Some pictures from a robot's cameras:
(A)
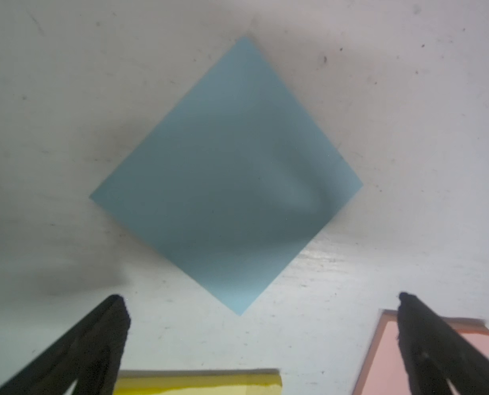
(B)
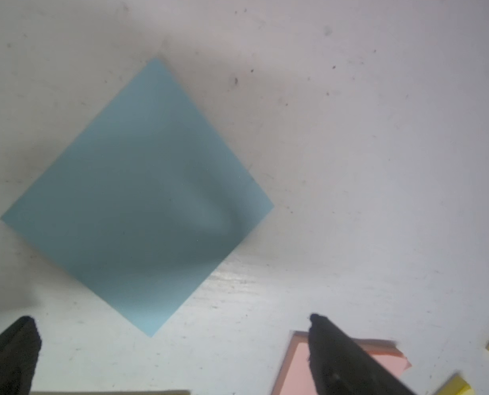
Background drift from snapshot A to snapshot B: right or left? left
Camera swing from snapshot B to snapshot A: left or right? left
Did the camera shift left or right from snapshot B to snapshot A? left
